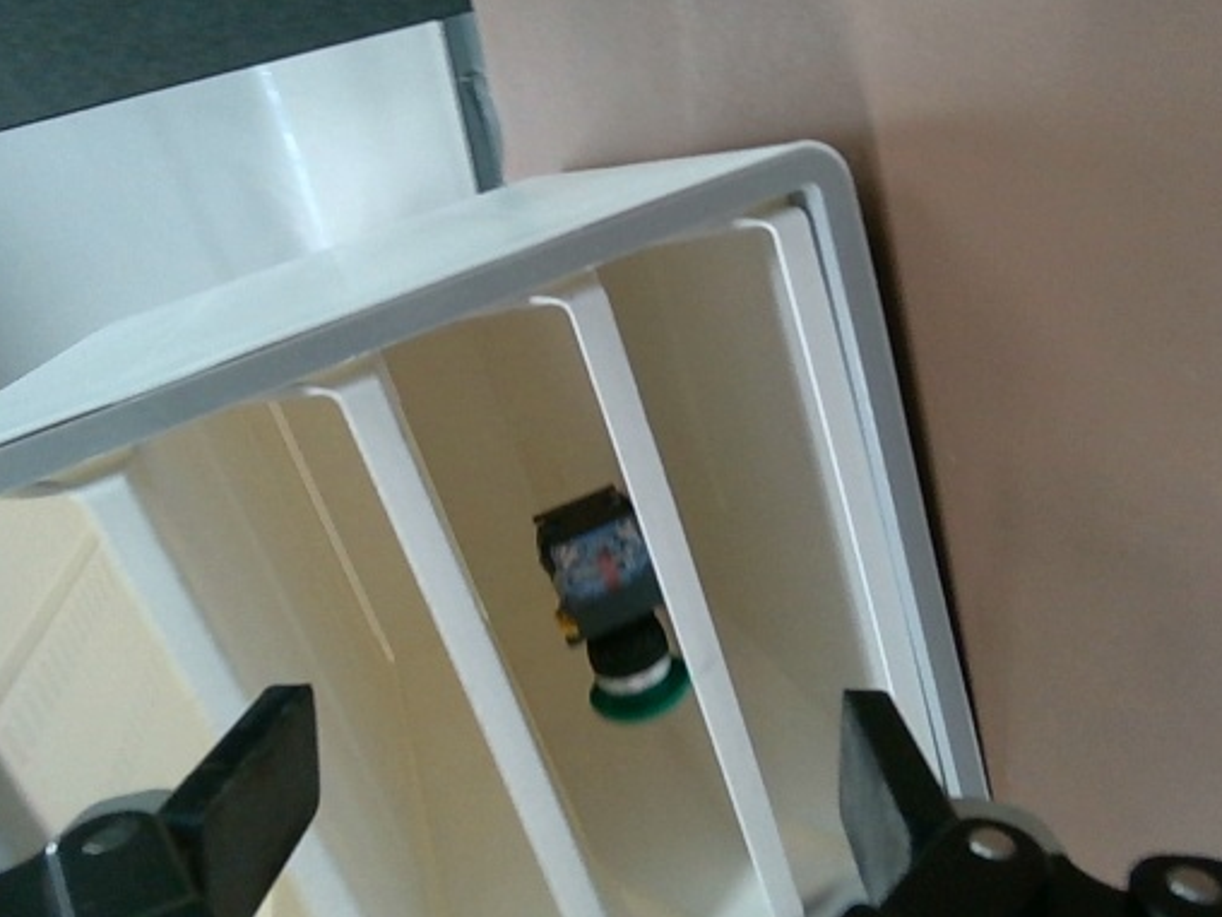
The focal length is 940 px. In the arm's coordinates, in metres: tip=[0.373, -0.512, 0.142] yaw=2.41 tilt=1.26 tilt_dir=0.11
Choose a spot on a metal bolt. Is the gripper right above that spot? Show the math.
Metal bolt: at (1191, 884)
Where the gripper would land: (1184, 441)
Gap right in the image ≈ 0.062 m
Gap up in the image ≈ 0.060 m, ignoring height (the point only appears below the landing spot because of the viewpoint)
Image right, in the arm's axes = (cos(yaw), sin(yaw)) = (cos(2.41), sin(2.41)) = (-0.744, 0.668)
Image up, in the arm's axes = (-sin(yaw), cos(yaw)) = (-0.668, -0.744)
Move = gap right * image right + gap up * image up = 0.062 * (-0.744, 0.668) + 0.060 * (-0.668, -0.744) = (-0.086, -0.003) m
New position = tip + move = (0.373, -0.512) + (-0.086, -0.003) = (0.287, -0.515) m
Length of the move = sqrt((-0.086)^2 + (-0.003)^2) = 0.086 m
Lined up (within 0.02 m)? 0.086 >= 0.02, so no
